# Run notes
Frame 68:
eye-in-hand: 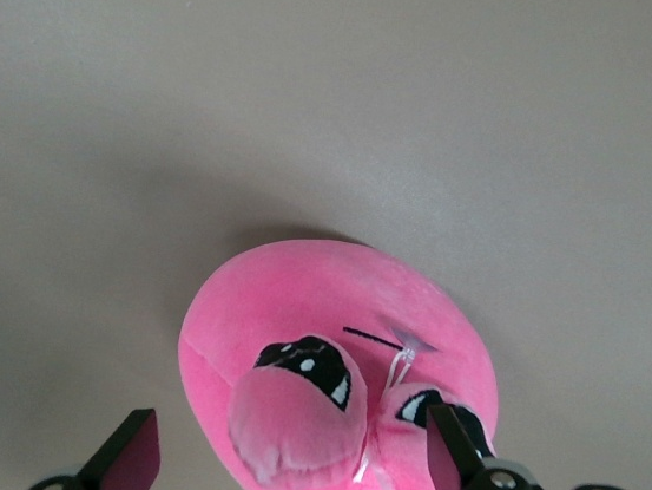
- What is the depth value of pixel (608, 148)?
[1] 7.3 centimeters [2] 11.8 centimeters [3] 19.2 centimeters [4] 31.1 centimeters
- [4]
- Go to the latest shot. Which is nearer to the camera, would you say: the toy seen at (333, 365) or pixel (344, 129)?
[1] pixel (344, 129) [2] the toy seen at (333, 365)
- [2]
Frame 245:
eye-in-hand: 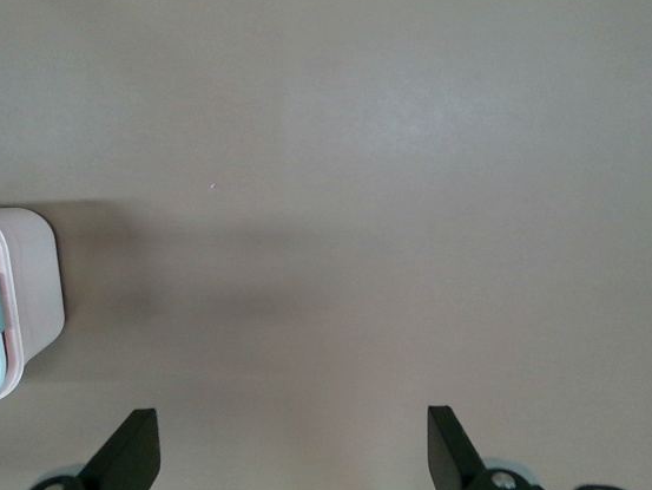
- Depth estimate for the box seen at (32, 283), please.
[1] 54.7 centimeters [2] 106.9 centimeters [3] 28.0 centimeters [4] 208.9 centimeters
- [1]
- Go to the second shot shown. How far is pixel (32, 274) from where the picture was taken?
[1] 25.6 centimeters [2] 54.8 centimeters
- [2]
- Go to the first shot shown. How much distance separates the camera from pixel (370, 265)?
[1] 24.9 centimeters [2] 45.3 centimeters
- [1]
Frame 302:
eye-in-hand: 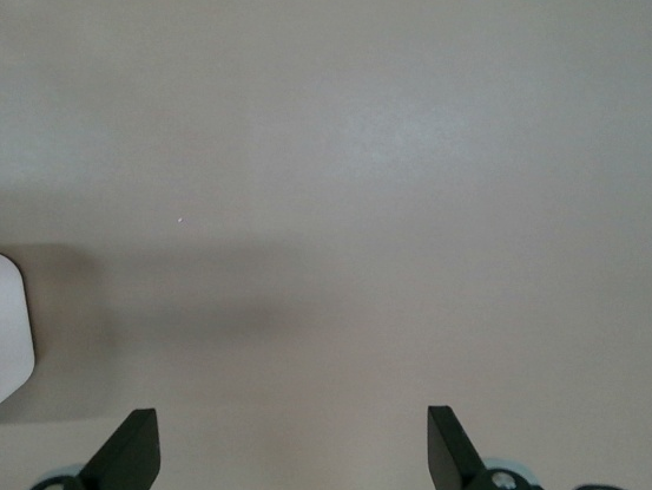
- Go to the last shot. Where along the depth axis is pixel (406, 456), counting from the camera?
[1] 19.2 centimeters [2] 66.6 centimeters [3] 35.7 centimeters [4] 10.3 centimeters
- [2]
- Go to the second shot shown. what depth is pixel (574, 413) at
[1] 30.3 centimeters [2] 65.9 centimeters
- [2]
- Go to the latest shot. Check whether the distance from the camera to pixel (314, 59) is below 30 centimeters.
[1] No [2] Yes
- [1]
